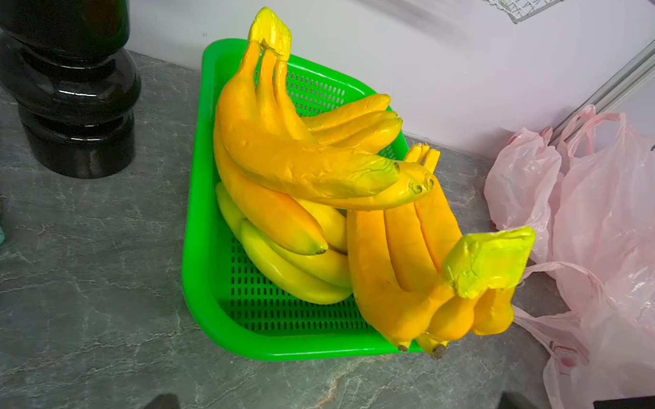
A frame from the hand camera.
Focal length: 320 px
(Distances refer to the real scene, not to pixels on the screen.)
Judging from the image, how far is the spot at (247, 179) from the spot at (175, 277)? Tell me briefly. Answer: Best guess: 133 millimeters.
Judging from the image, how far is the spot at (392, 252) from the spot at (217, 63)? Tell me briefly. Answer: Best guess: 290 millimeters.
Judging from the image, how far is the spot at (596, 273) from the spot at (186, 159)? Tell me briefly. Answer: Best guess: 636 millimeters.
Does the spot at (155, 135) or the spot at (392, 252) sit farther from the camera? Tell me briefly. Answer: The farther one is the spot at (155, 135).
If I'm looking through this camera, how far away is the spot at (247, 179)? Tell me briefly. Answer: The spot at (247, 179) sits about 266 millimeters away.
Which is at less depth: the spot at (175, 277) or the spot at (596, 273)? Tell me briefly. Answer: That would be the spot at (175, 277).
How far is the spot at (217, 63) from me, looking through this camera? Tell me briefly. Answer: Approximately 393 millimeters.
